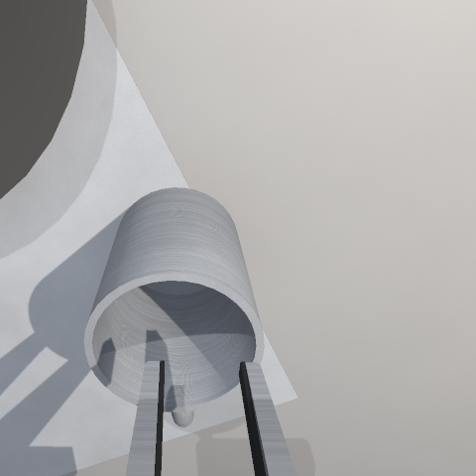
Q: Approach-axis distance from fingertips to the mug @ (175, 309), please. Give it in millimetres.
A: 77 millimetres
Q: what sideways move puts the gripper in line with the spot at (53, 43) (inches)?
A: left by 2.2 inches
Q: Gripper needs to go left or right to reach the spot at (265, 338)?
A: right
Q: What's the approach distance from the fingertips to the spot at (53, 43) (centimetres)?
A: 8.4 centimetres
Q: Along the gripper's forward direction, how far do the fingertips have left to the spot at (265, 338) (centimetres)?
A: 9.2 centimetres
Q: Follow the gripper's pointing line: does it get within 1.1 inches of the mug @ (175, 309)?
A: no
